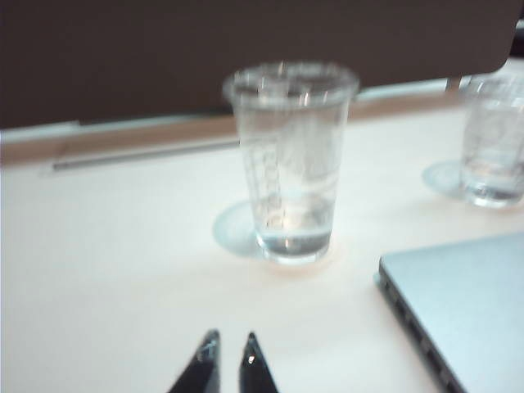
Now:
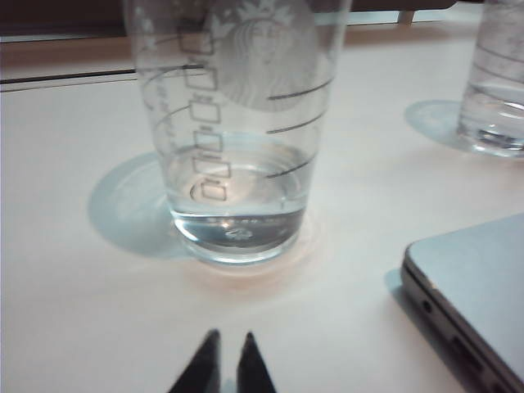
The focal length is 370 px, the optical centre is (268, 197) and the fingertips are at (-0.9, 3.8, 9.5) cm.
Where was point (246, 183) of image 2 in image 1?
[294, 218]
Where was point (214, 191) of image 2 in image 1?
[277, 222]
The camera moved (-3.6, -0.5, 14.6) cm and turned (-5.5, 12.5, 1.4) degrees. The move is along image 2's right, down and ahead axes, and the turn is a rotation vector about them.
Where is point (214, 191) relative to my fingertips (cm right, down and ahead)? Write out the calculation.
Match in image 1: (277, 222)
Lens distortion: small
Without the rotation = (277, 222) rotated by (5.5, -12.5, -1.4) degrees = (196, 187)
Parallax in x = 196 - 214 = -18 px
Pixels from centre = 196 - 268 = -72 px
Depth = (focal length * move right - pixels from centre * move ahead) / parallax = (370 * (-3.6) - (-72) * 14.6) / (-18) = (-1332 - (-1051.2)) / (-18) = -280.8 / (-18) = 15.6 cm
Right of the camera = (x - centre x) * depth / focal length = (214 - 268) * 15.6 / 370 = -2.3 cm
Down from the camera = (y - centre y) * depth / focal length = (191 - 197) * 15.6 / 370 = -0.3 cm
Offset = (right, down, depth) - fingertips = (-2.3, -0.3, 15.6) - (-0.9, 3.8, 9.5) = (-1.4, -4.1, 6.1) cm
Is that point where the fingertips would close? no
